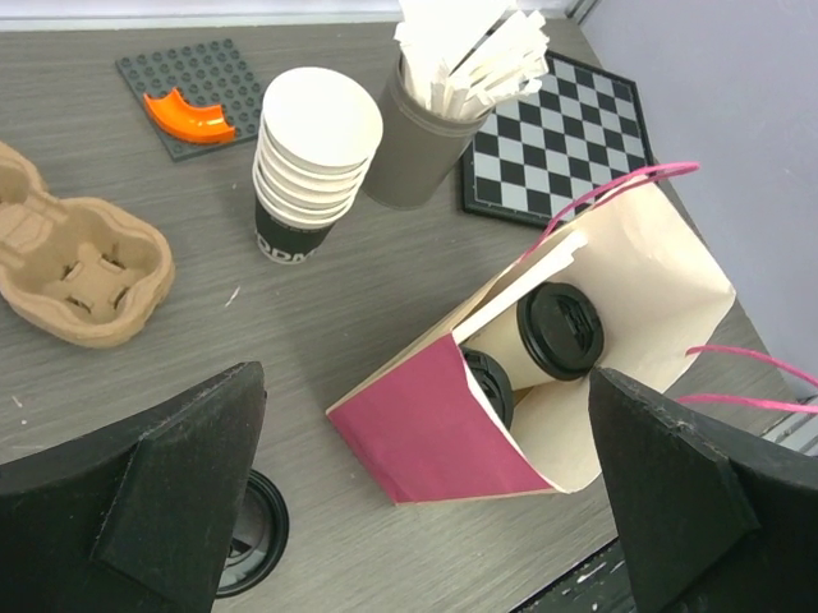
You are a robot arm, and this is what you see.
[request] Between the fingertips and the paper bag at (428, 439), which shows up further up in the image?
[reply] the fingertips
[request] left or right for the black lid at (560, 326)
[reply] right
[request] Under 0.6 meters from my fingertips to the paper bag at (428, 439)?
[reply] yes
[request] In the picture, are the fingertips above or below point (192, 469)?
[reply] above
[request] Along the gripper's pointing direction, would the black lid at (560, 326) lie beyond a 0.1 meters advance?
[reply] yes
